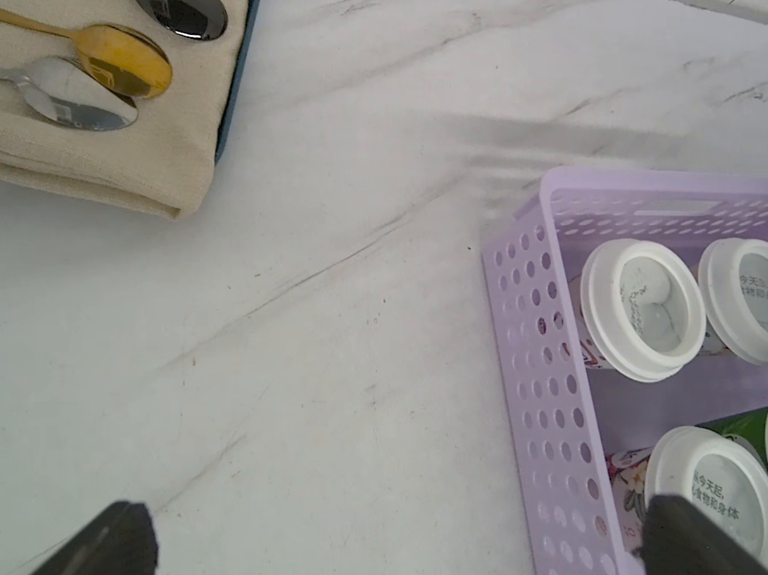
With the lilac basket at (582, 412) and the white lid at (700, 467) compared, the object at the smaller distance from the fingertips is the lilac basket.
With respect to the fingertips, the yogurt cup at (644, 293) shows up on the right side of the frame.
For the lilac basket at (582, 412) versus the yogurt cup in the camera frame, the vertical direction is down.
